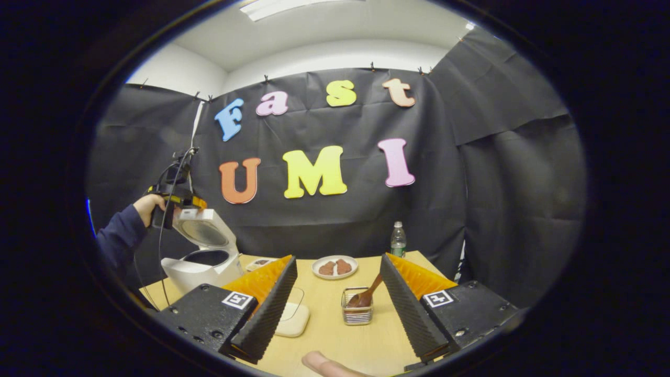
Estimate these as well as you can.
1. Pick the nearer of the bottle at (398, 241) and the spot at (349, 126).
The bottle at (398, 241) is nearer the lens.
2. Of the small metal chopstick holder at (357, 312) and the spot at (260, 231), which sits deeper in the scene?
The spot at (260, 231), I'd say.
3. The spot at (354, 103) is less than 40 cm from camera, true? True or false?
false
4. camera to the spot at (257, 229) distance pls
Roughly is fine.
92 cm from the camera.
